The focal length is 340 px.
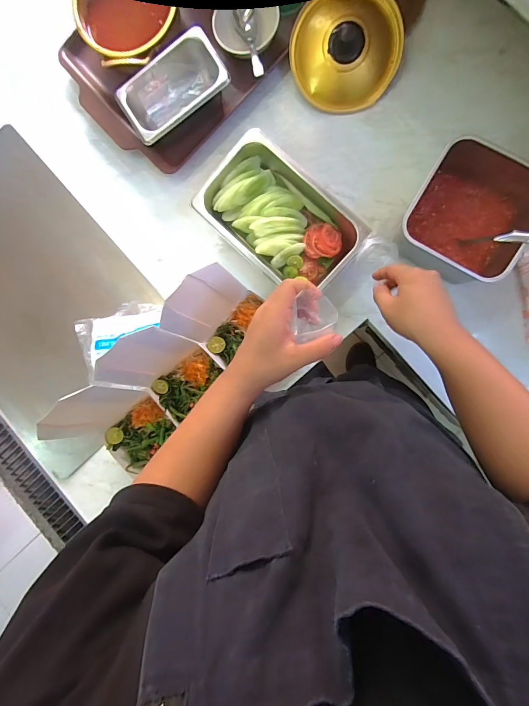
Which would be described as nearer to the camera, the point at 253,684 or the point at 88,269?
the point at 253,684

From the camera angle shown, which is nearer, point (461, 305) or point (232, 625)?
point (232, 625)

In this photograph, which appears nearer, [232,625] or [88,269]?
[232,625]

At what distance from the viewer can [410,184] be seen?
550 millimetres

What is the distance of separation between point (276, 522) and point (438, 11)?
2.545 feet

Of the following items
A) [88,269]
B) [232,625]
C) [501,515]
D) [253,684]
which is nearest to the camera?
[253,684]

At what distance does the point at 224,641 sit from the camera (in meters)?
0.17

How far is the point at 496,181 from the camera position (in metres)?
0.49

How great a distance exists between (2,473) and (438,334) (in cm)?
190.1

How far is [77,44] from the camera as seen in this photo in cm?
61.9

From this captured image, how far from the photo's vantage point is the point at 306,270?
0.59 metres

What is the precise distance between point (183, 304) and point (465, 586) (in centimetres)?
40.7

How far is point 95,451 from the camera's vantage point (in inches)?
26.10

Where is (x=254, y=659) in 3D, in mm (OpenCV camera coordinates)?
(-5, 144, 161)

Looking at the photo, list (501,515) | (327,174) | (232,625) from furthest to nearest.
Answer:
1. (327,174)
2. (501,515)
3. (232,625)

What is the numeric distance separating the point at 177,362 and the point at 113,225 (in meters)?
0.28

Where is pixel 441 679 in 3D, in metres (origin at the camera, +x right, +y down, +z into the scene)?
(0.074, 0.137, 0.144)

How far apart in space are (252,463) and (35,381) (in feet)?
1.98

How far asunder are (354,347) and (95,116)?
1.03 m

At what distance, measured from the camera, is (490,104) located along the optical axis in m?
0.57

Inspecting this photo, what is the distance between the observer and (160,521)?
327 mm

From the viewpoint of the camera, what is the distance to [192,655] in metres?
0.17

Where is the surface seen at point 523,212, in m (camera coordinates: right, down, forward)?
(0.370, -0.200, 0.490)
